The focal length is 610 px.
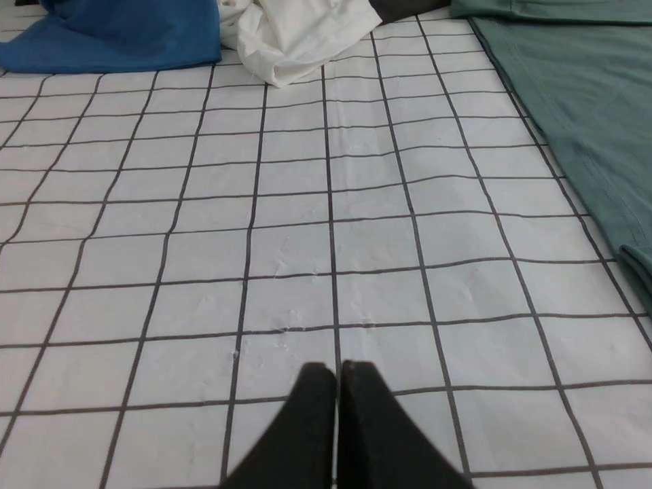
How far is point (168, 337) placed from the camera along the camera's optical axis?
0.298 meters

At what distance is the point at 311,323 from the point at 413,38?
1.145 feet

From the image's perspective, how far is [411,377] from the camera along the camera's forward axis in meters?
0.271

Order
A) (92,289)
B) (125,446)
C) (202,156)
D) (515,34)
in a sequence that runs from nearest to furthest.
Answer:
(125,446), (92,289), (202,156), (515,34)

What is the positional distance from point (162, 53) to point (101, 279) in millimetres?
270

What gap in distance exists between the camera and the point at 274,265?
13.14 inches

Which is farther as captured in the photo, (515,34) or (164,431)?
(515,34)

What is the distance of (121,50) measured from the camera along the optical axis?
0.548m

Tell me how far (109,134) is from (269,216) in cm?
16.4

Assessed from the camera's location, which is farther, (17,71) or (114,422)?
(17,71)

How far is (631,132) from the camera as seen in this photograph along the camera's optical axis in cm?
41.8

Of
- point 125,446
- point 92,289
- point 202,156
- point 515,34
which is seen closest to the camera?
point 125,446

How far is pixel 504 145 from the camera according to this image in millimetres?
414

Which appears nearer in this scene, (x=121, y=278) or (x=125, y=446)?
(x=125, y=446)

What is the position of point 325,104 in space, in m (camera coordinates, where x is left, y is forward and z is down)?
(0.000, 0.470, -0.107)

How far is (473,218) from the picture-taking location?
35.4cm

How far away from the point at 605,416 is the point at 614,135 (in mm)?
232

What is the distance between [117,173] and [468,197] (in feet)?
0.755

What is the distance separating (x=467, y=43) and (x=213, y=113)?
0.234m

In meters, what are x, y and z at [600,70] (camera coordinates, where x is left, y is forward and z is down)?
(-0.216, 0.487, -0.137)

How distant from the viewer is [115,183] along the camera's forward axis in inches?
15.87

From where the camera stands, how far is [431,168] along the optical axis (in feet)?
1.297

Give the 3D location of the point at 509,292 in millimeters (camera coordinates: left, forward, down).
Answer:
(-92, 308, 24)
